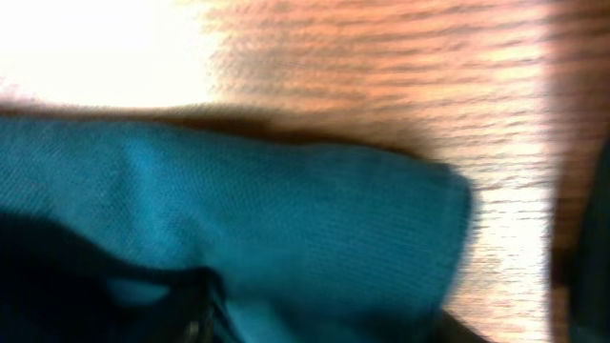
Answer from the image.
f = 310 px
Where do I need to move, side to side and up and down, to be pointing at the ribbed blue fabric seen at (322, 224)? [mm]

right: 5 millimeters, then up: 30 millimeters

what depth is the ribbed blue fabric seen at (322, 224) at
[mm]

approximately 71 millimeters

